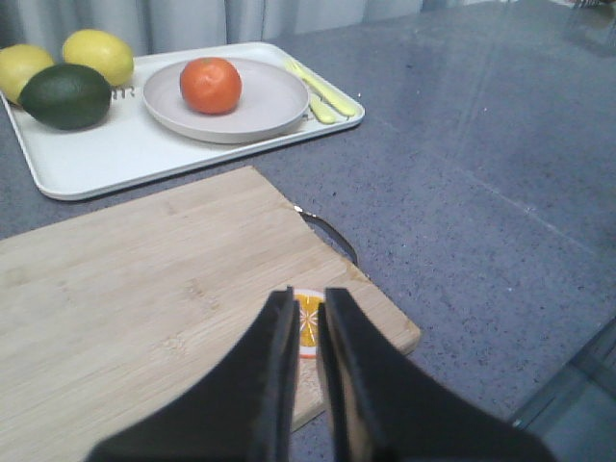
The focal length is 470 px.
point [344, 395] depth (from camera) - 86 mm
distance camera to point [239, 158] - 515 mm
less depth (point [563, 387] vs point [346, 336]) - point [346, 336]
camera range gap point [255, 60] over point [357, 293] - 360 mm
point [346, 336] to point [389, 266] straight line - 320 mm
